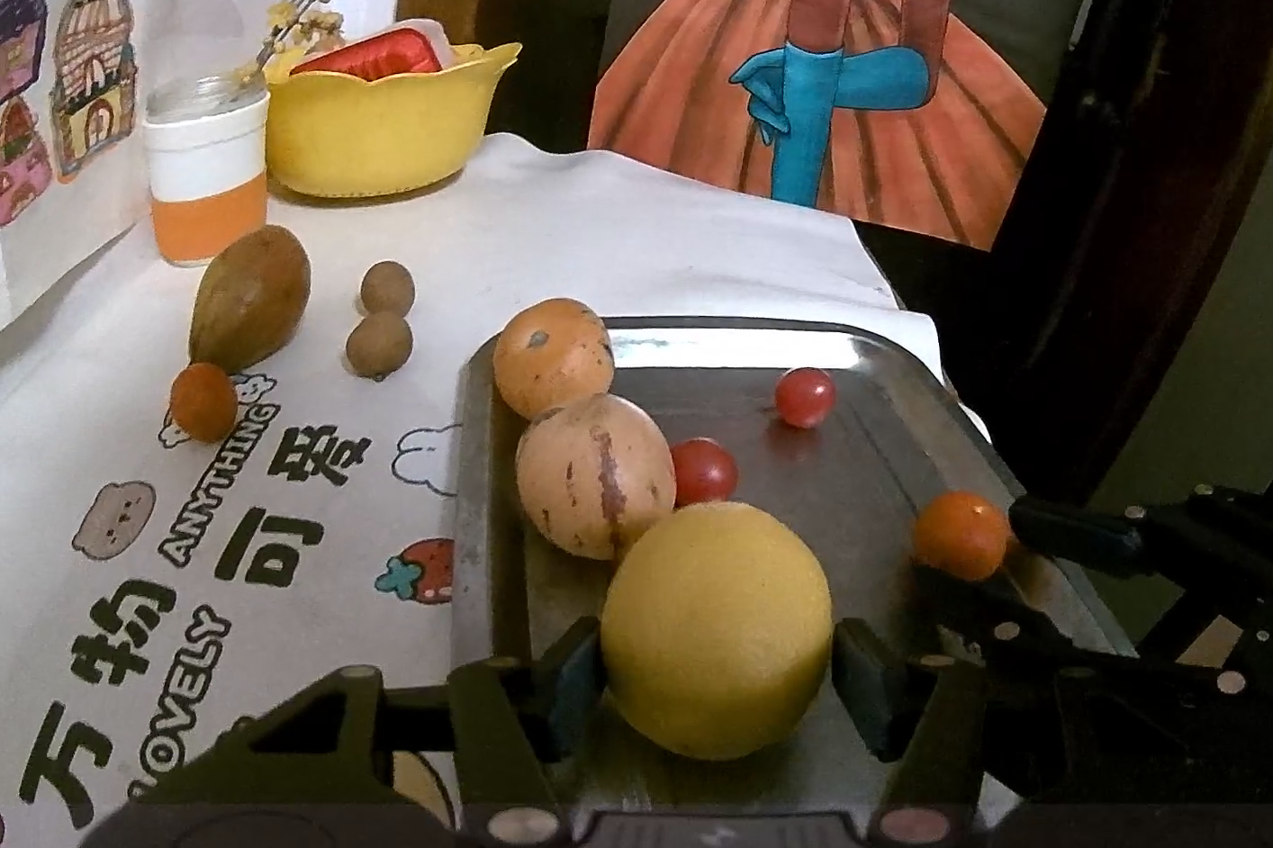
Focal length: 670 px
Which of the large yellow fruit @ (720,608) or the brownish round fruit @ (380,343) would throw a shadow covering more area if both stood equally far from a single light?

the large yellow fruit

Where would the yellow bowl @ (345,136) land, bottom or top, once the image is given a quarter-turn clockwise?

top

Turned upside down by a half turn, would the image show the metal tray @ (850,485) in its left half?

yes

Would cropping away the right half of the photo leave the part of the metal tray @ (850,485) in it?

no

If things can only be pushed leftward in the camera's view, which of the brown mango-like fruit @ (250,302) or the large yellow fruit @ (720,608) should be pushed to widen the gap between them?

the brown mango-like fruit

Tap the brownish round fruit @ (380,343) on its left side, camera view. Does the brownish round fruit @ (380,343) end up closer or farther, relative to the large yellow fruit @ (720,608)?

closer

